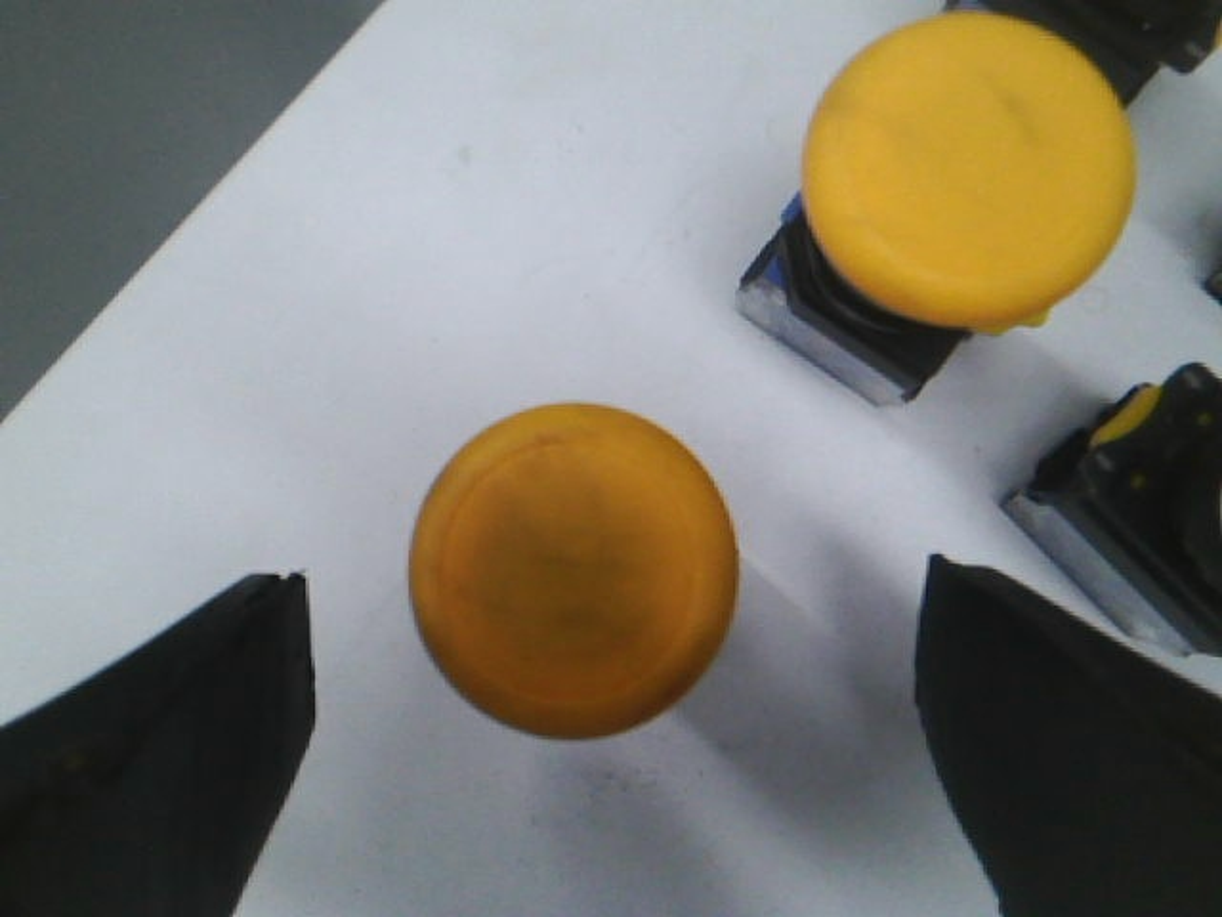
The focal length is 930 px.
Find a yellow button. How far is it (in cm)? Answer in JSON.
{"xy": [575, 566], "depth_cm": 10.5}
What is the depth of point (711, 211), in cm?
18.7
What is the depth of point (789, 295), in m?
0.157
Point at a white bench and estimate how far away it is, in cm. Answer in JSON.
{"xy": [480, 211], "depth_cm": 19.0}
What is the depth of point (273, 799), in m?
0.097
